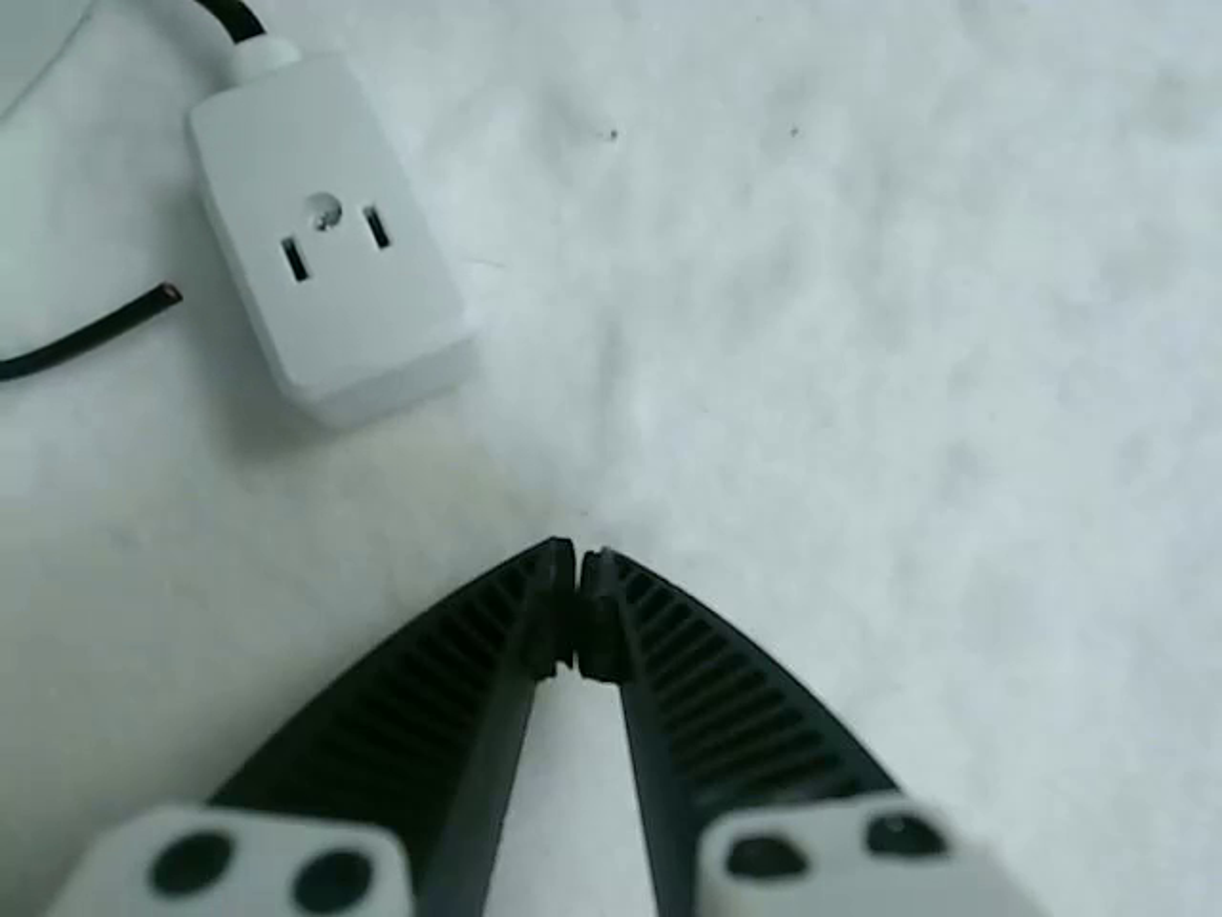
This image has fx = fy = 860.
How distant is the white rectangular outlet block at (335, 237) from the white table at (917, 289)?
9.4 centimetres
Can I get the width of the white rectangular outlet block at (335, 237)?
2.8 centimetres
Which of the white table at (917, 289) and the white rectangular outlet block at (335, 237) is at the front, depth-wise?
The white rectangular outlet block
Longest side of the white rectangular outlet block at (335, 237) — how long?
5.3 centimetres
